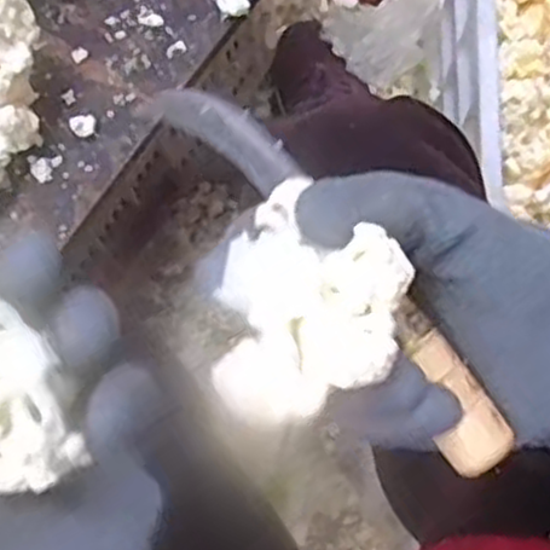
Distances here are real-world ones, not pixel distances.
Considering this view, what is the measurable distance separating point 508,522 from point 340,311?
7.52 inches

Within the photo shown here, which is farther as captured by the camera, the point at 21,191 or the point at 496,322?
the point at 21,191

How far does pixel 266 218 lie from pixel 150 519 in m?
0.114

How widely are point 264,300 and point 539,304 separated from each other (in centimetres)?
9.6

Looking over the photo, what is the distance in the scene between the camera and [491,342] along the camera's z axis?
0.319 m

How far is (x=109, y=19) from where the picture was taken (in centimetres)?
72.5

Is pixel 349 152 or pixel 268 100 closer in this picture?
pixel 349 152

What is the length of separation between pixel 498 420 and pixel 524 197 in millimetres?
436

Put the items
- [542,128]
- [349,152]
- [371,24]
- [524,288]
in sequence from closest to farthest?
[524,288]
[349,152]
[542,128]
[371,24]

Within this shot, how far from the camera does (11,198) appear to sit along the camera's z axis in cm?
68.3

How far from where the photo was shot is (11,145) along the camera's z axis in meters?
0.648

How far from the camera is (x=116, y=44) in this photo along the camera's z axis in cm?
72.0

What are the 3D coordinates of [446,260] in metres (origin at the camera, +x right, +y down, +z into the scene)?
(0.059, -0.005, 0.309)

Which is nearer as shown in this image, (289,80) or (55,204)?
(55,204)

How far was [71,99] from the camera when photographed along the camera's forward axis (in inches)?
27.68

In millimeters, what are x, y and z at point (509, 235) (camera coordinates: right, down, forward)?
(80, -14, 311)

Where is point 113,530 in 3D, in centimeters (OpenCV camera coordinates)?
(-5.5, 8.7, 31.3)

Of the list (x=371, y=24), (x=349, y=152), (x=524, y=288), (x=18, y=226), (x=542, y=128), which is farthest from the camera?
(x=371, y=24)

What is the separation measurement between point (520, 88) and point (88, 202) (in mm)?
350

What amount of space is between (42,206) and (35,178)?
0.074 ft

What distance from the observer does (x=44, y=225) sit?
0.685 m

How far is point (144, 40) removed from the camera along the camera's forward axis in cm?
71.8

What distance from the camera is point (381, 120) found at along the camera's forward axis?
464mm
